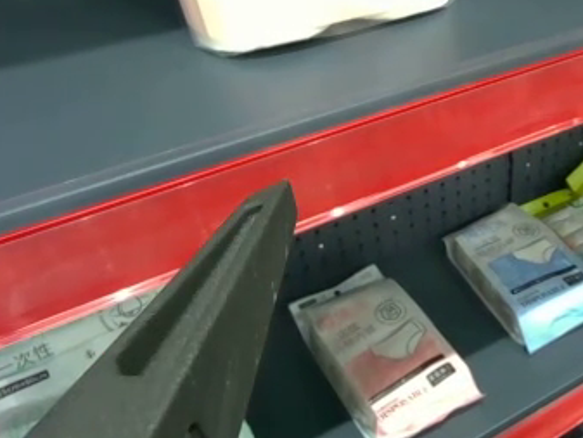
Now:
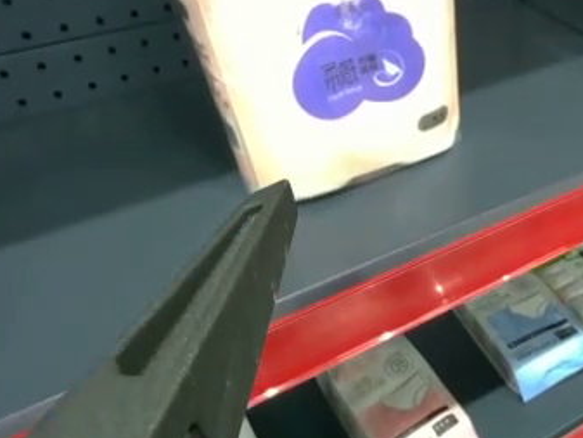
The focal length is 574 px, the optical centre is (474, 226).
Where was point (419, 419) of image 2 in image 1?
[412, 369]
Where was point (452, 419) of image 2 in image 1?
[448, 368]
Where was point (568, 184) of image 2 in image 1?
out of view
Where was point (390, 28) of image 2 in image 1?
out of view
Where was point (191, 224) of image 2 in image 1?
[122, 73]
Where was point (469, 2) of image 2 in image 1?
out of view
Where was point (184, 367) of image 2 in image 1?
on the gripper
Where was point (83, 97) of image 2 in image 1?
out of view
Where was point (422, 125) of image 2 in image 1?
out of view
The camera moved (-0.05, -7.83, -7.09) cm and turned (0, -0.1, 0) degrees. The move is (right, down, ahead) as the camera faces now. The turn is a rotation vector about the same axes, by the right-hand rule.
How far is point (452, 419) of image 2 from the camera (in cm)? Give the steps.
In image 1: (448, 368)
Lens distortion: small
Without the rotation = (448, 368) rotated by (0, 0.1, 0) degrees = (449, 368)
Disparity in y = 368 − 419 = -51 px
Pixels from centre = 368 − 226 = 142 px
Depth = (focal length × move down − pixels from centre × move ahead) / disparity = (574 × (-7.83) − 142 × (-7.09)) / (-51) = (-4494.42 − (-1006.78)) / (-51) = -3487.64 / (-51) = 68.4 cm
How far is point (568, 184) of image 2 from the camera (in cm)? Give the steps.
In image 1: out of view, so can't triangulate
Depth by eye ≈ 39.4 cm
